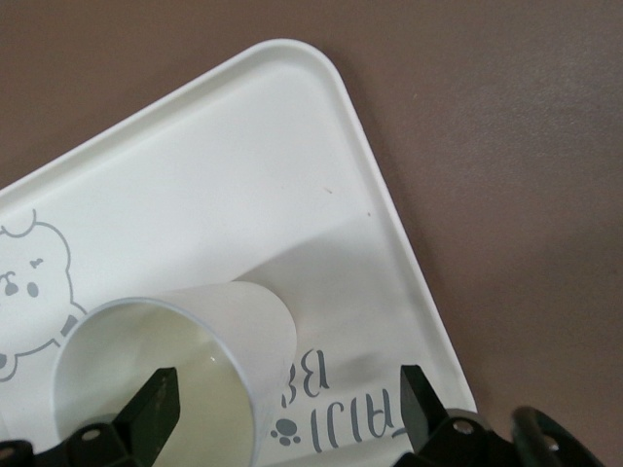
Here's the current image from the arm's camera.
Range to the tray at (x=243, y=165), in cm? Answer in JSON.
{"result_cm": 19.4}

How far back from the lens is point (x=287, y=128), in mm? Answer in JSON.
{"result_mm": 187}

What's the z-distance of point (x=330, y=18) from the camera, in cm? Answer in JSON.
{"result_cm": 18.2}

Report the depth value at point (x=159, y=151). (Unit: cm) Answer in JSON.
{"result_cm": 20.3}

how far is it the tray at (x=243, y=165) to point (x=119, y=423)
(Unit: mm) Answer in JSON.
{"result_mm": 125}

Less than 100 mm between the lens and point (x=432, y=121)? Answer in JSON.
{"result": false}

